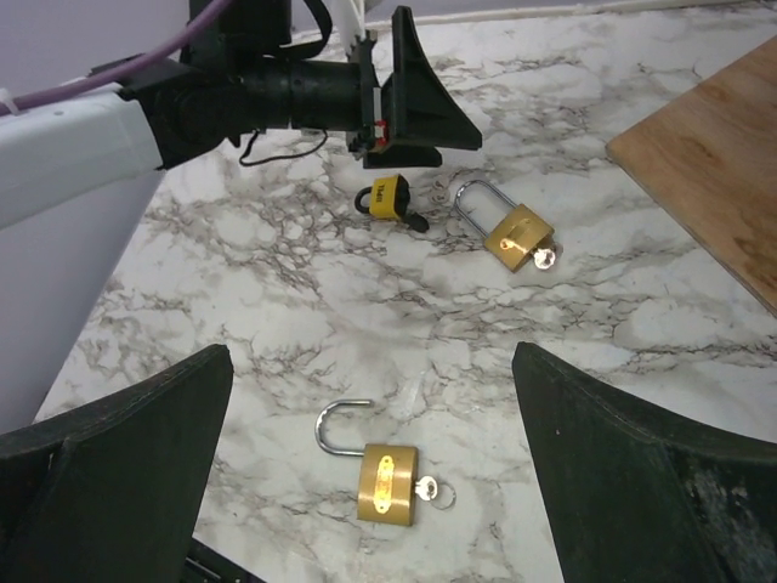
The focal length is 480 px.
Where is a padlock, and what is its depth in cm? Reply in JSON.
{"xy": [522, 237], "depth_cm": 46.8}
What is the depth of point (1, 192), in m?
0.269
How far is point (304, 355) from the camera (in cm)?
52.8
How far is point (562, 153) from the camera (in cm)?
50.8
